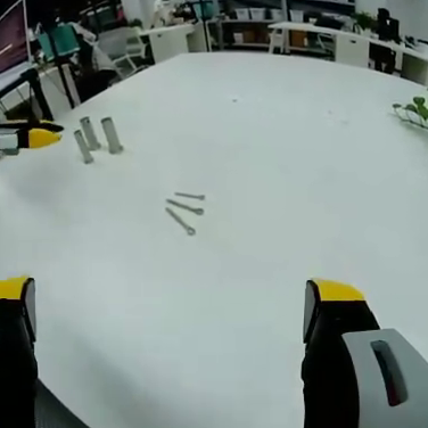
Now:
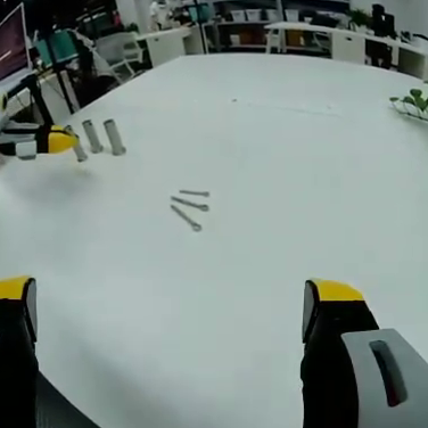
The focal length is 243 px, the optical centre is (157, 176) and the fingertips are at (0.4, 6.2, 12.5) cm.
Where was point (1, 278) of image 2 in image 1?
[0, 278]
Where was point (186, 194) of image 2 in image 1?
[181, 197]
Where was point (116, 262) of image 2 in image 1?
[110, 264]
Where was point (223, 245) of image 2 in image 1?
[218, 250]
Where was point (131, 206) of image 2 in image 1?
[126, 207]
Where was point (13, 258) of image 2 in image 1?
[8, 256]
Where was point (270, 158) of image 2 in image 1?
[269, 162]
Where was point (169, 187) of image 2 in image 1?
[165, 188]
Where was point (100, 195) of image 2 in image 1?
[96, 193]
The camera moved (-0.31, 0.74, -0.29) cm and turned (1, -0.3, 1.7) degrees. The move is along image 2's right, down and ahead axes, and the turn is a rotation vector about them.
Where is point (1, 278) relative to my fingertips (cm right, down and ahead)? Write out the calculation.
In image 1: (0, 278)
Lens distortion: too large to triangulate
Estimated depth ≈ 25.4 cm
Right of the camera ≈ -20.9 cm
Down from the camera ≈ 13.6 cm
From the fingertips = (right, down, depth) - fingertips = (-20.9, 13.6, 25.4) - (0.4, 6.2, 12.5) = (-21.3, 7.4, 12.9) cm
Is that point where the fingertips would close? no
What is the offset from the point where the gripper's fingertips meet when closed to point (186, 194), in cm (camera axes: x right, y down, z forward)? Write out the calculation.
In image 1: (181, 197)
Lens distortion: small
Corrected for the turn = (181, 197) rotated by (-1, 0.3, -1.7) degrees = (183, 201)
Shift in y = 201 - 194 = 7 px, too small to triangulate
Estimated depth ≈ 30.9 cm
Right of the camera = (x - centre x) · depth / focal length = (186 - 157) · 30.9 / 243 = 3.7 cm
Down from the camera = (y - centre y) · depth / focal length = (194 - 176) · 30.9 / 243 = 2.3 cm
From the fingertips = (right, down, depth) - fingertips = (3.7, 2.3, 30.9) - (0.4, 6.2, 12.5) = (3.3, -3.9, 18.4) cm
Is that point where the fingertips would close? no
